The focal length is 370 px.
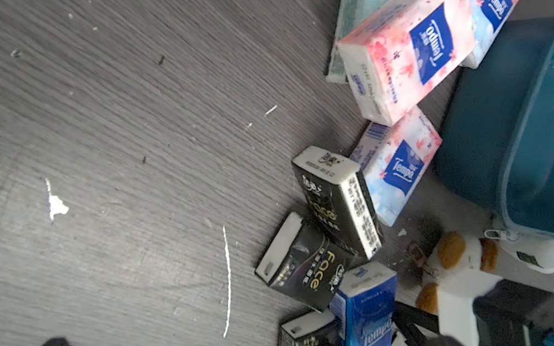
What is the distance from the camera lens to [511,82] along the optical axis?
28.0 centimetres

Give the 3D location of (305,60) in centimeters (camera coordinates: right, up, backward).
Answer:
(1.7, 6.7, -23.2)

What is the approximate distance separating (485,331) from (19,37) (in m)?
0.248

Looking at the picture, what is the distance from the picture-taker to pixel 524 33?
0.945ft

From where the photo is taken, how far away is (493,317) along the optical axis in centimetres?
18.8

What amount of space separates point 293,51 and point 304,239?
111 millimetres

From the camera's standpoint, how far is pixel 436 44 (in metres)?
0.207

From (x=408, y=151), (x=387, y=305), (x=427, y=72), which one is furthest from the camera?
(x=387, y=305)

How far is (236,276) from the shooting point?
0.814 ft

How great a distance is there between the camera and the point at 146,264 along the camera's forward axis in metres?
0.207

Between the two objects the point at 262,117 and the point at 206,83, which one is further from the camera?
the point at 262,117

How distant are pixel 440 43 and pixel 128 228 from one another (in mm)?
194

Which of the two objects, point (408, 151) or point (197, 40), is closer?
point (197, 40)

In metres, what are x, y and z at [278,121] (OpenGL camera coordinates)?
(0.000, 0.031, -0.233)

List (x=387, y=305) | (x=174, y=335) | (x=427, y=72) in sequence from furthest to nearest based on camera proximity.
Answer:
1. (x=387, y=305)
2. (x=174, y=335)
3. (x=427, y=72)

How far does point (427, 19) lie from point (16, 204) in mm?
219

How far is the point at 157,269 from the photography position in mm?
212

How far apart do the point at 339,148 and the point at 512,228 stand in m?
0.149

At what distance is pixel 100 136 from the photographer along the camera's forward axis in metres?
0.174

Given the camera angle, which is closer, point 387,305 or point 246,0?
point 246,0

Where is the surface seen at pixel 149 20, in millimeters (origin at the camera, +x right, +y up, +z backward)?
(-62, 70, -172)

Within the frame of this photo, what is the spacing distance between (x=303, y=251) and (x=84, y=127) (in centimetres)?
14.9

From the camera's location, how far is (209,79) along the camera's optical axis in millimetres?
198
